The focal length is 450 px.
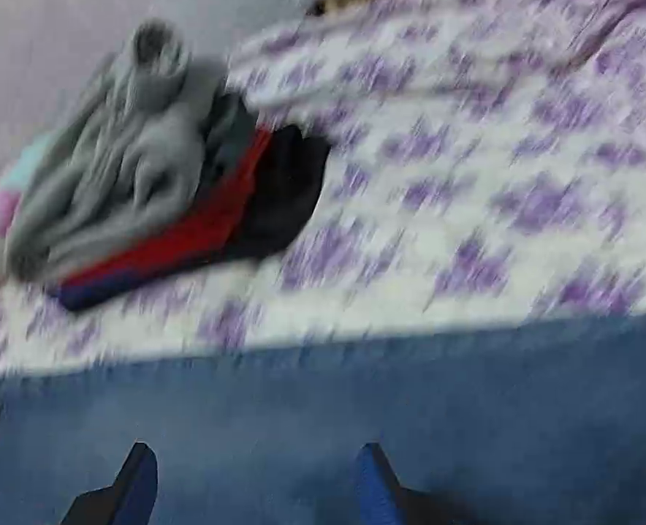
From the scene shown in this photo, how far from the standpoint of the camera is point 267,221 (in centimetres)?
34.0

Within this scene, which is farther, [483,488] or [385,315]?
[385,315]

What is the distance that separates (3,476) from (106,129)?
274 millimetres

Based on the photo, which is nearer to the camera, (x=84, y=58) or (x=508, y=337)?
(x=508, y=337)

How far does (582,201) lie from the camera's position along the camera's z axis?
260 millimetres

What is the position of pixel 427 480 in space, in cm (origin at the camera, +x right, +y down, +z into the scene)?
(4.3, 8.1, 15.6)

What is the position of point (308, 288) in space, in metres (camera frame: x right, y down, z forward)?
(-0.009, 0.016, 0.283)

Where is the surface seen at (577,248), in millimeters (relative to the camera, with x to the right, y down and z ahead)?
(147, -14, 230)

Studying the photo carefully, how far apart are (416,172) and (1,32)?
796 millimetres

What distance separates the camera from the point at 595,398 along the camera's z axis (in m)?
0.15

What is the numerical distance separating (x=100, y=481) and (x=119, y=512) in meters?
0.17

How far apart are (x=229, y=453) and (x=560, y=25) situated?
1.797ft

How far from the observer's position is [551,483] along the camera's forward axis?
13.4cm

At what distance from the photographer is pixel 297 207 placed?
0.35 metres

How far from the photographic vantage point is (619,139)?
11.80 inches

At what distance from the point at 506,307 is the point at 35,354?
39.5 cm

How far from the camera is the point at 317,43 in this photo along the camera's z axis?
21.90 inches

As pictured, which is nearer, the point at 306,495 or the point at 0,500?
the point at 306,495

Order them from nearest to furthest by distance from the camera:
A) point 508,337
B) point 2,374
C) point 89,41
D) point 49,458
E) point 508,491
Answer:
point 508,491, point 508,337, point 49,458, point 2,374, point 89,41

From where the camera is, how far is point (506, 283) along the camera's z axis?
0.752ft

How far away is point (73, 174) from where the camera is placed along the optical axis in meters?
0.31

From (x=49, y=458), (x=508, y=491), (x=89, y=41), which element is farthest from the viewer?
(x=89, y=41)

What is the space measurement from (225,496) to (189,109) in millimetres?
264
